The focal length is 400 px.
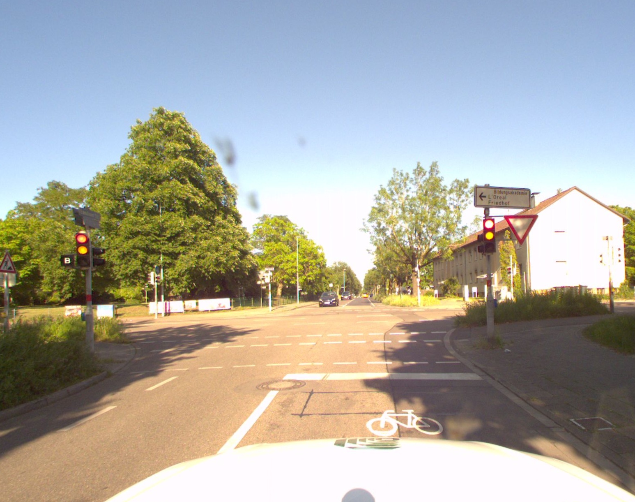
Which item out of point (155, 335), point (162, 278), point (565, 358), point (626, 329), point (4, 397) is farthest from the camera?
point (162, 278)

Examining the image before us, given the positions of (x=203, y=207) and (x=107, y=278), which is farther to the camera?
(x=203, y=207)

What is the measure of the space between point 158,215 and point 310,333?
22293 millimetres

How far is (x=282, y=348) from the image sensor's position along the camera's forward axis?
34.2ft

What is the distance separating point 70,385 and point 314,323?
479 inches

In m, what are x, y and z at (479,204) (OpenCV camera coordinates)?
(3.94, -1.12, 9.40)

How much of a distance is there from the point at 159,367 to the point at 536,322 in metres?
10.8

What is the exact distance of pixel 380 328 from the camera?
569 inches

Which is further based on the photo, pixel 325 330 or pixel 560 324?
pixel 325 330

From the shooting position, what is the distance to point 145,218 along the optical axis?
1230 inches

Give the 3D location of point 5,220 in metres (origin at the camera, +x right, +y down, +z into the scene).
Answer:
(-29.98, -2.73, 42.82)

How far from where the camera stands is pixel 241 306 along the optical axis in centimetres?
3519

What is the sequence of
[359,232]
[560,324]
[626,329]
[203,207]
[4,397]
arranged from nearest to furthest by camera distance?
[4,397] < [626,329] < [560,324] < [203,207] < [359,232]

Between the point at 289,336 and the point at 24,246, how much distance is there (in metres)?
31.8

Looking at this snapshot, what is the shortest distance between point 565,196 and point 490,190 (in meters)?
32.0

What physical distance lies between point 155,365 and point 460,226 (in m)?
36.4

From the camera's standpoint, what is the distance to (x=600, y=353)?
281 inches

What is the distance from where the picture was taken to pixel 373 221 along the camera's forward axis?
3843 cm

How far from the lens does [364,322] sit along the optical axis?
18.1m

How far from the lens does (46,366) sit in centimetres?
715

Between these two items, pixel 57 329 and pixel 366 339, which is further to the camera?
pixel 57 329

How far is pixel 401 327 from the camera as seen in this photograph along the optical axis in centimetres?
1466

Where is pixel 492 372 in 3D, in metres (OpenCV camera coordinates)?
(3.07, 2.10, 6.54)
